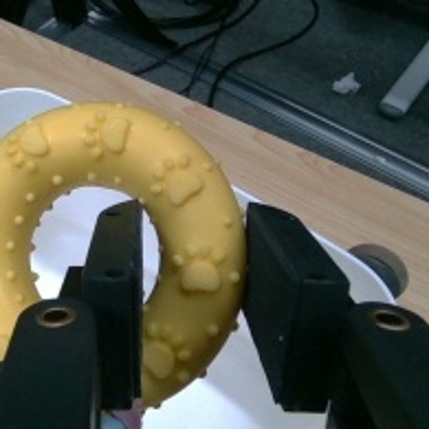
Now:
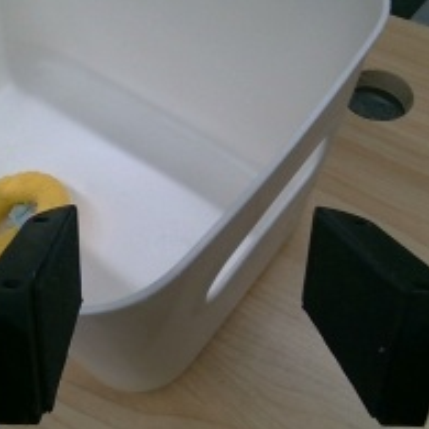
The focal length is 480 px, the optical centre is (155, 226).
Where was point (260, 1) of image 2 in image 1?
hidden
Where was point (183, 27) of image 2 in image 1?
hidden
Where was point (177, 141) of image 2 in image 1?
hidden
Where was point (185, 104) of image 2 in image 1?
hidden
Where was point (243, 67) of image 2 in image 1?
hidden
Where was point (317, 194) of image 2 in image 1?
hidden
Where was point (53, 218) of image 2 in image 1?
on the gripper
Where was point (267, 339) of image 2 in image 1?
out of view
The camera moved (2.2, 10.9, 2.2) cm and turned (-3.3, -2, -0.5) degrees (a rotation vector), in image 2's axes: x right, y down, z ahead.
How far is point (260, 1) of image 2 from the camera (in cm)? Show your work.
In image 1: hidden, so can't triangulate
Estimated depth ≈ 22.4 cm
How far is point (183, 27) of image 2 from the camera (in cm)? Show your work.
In image 1: hidden, so can't triangulate
Estimated depth ≈ 27.5 cm
